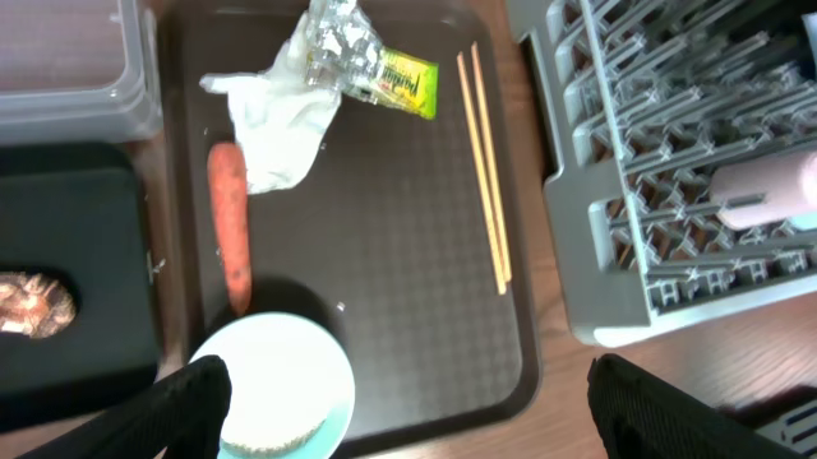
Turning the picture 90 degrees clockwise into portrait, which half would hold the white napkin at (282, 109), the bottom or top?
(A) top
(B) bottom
(A)
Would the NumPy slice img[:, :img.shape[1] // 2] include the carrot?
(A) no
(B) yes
(B)
